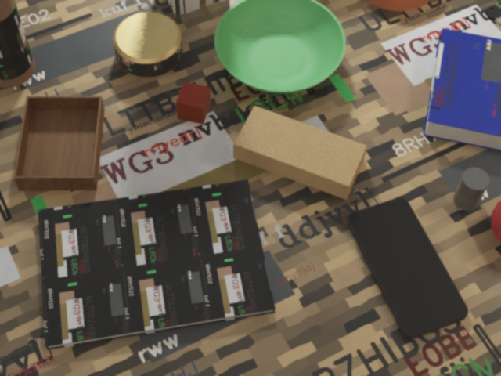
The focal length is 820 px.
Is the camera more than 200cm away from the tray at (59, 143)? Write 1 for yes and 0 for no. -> 0
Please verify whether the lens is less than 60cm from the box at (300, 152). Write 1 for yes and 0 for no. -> 0
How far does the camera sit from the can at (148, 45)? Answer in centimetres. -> I'd say 101.2cm.
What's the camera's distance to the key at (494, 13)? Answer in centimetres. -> The key at (494, 13) sits about 109.2cm away.
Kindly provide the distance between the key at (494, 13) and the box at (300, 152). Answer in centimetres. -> They're about 36.2cm apart.
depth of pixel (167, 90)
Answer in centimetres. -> About 102.0cm.
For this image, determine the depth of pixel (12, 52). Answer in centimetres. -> It's roughly 97.2cm from the lens.
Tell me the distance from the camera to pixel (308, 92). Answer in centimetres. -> About 102.2cm from the camera.
